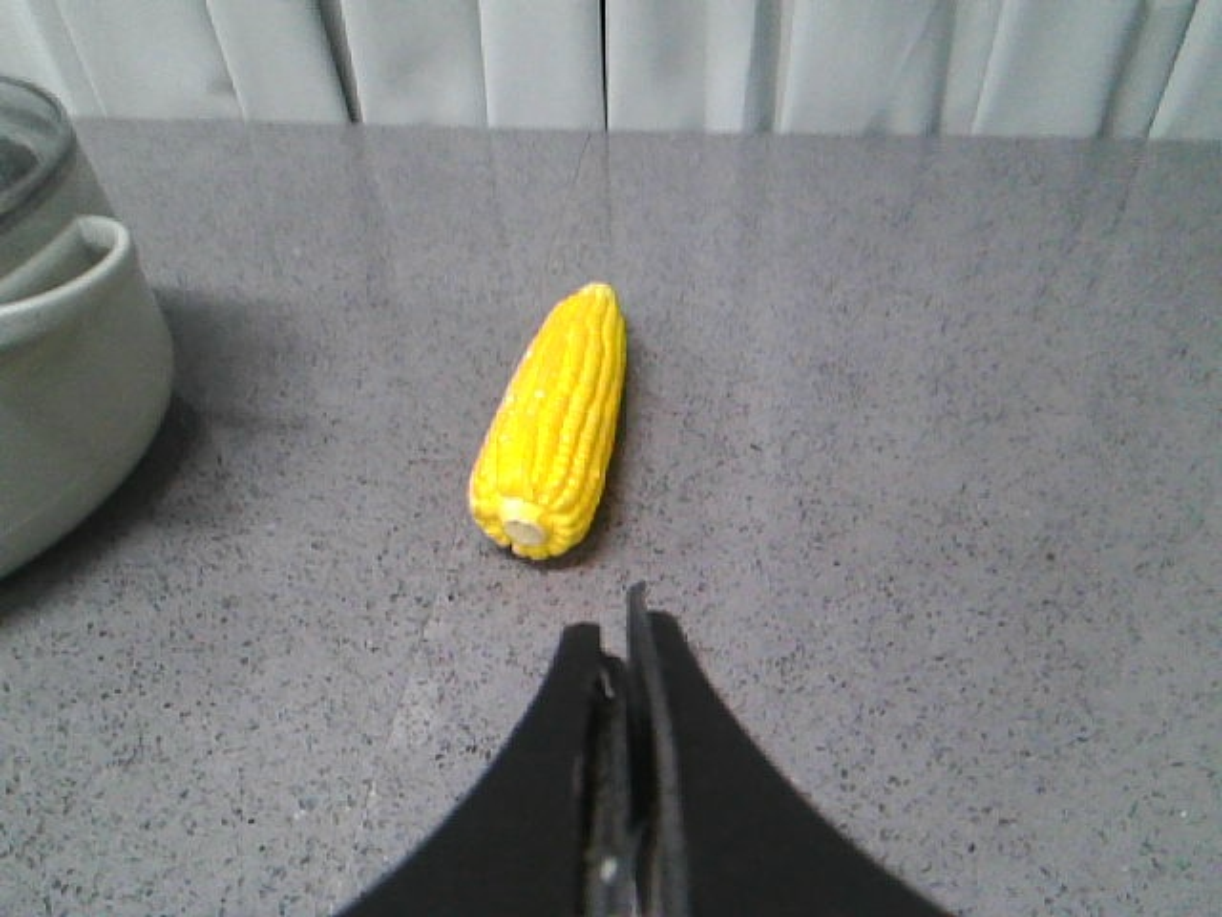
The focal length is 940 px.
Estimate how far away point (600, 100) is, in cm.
70.6
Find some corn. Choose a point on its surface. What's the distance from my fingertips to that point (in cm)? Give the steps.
Where the fingertips would meet: at (629, 694), depth: about 11.7 cm
Corn: at (541, 467), depth: about 35.6 cm
Forward = object depth - fingertip depth = 35.6 - 11.7 = 23.9 cm
Right of the fingertips: about -2.7 cm
Down from the fingertips: about -2.0 cm
Straight-line distance = sqrt(forward^2 + right^2 + down^2) = sqrt(23.9^2 + (-2.7)^2 + (-2.0)^2) = 24.1 cm
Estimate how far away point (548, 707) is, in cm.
9.1
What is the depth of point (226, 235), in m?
0.60
